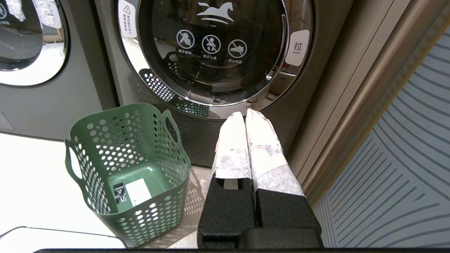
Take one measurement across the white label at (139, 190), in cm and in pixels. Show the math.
True size ~ 7.2 cm
Endpoints: (129, 195), (147, 188)
Apparent size = sqrt((147 - 129)**2 + (195 - 188)**2) = 19 px
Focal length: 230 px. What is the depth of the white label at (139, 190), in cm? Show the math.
Depth = focal length * true size / apparent size = 230 * 7.2 / 19 = 87.2 cm
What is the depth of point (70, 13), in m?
0.66
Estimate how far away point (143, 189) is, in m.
0.90
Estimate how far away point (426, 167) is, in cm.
24.1
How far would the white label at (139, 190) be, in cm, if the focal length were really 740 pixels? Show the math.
Depth = focal length * true size / apparent size = 740 * 7.2 / 19 = 280.4 cm
